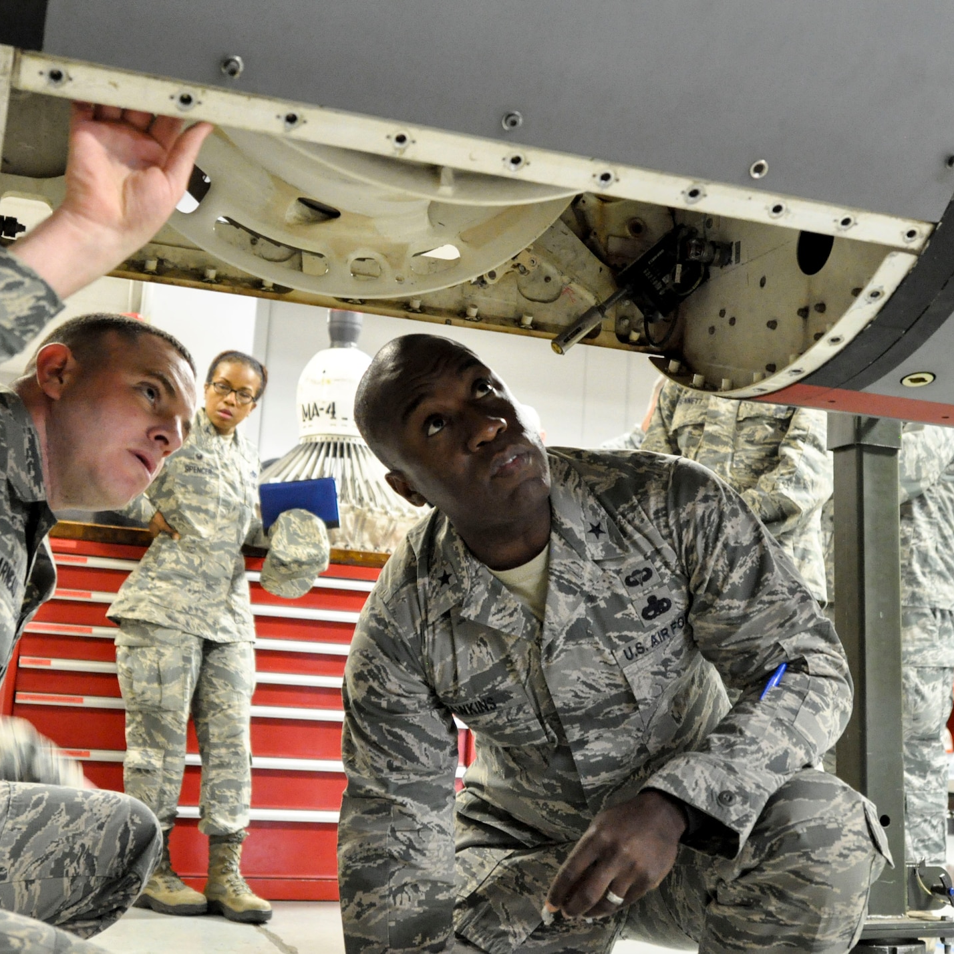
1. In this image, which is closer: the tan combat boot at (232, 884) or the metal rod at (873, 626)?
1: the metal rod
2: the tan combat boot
1
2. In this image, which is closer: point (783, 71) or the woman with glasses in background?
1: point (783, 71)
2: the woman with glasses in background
1
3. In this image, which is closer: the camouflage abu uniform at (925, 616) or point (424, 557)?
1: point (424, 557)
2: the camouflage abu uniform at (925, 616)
1
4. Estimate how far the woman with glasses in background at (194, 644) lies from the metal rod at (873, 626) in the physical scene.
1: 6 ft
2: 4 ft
1
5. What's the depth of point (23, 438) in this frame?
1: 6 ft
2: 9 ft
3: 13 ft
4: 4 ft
2
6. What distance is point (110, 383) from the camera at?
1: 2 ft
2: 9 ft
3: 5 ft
2
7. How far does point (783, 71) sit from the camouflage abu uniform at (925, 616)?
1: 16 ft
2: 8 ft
2
